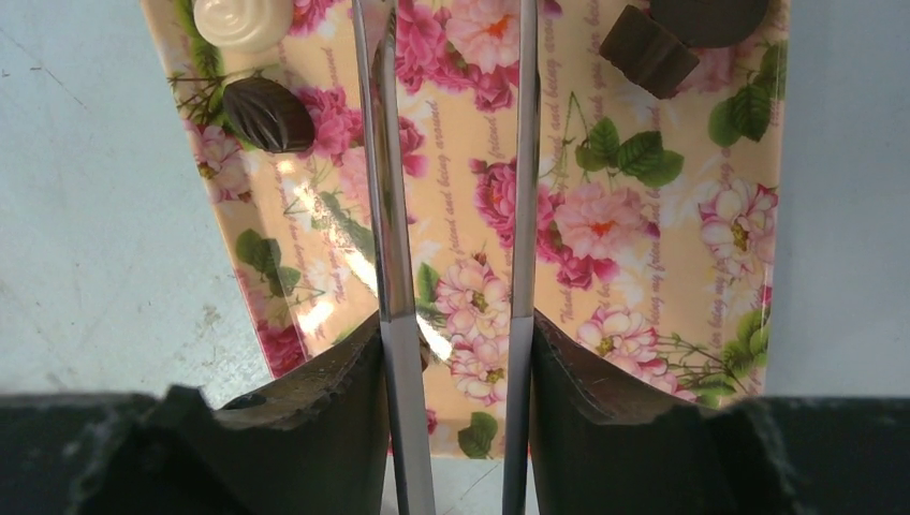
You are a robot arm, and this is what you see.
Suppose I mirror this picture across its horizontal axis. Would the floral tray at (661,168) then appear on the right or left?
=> right
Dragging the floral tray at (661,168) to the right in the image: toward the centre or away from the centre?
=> away from the centre
